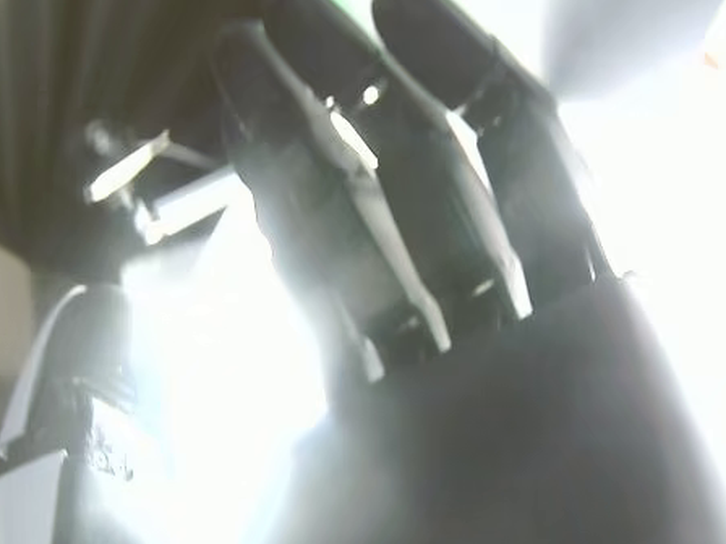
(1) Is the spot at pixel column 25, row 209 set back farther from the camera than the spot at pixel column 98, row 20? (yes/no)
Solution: yes
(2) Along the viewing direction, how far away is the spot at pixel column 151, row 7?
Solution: 0.70 metres, roughly.
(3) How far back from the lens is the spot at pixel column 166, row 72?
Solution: Close to 0.75 metres.
